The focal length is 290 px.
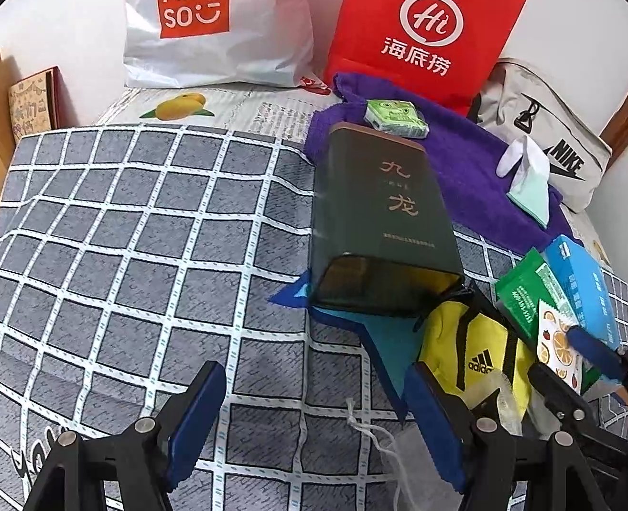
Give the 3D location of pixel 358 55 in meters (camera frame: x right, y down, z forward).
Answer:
(0.060, -0.280, 0.337)

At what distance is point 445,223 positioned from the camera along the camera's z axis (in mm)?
163

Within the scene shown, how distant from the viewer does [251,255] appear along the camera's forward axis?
0.183 meters

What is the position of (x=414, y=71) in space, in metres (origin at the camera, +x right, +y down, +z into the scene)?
(0.139, -0.264, 0.339)

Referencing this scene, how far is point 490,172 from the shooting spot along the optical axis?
343 mm

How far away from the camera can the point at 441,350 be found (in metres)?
0.150

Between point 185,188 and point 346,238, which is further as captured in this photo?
point 185,188

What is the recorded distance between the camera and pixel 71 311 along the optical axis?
138 mm

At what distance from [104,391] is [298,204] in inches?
7.25

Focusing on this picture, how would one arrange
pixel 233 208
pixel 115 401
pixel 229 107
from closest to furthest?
pixel 115 401 < pixel 233 208 < pixel 229 107

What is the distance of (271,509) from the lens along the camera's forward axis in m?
0.103

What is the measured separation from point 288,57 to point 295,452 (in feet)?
1.285

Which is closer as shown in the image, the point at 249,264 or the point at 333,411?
the point at 333,411

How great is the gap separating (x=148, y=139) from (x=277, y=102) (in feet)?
0.543

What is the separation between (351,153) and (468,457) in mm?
170

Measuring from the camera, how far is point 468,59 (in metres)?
0.303

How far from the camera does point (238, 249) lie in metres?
0.185

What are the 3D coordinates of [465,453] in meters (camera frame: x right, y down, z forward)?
(0.040, 0.051, 0.057)

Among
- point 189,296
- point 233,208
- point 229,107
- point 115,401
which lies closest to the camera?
point 115,401

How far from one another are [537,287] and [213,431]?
23.0 centimetres

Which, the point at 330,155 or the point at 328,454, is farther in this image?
the point at 330,155

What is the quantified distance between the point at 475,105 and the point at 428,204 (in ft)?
1.226

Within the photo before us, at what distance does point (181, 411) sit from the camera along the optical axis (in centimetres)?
7.3
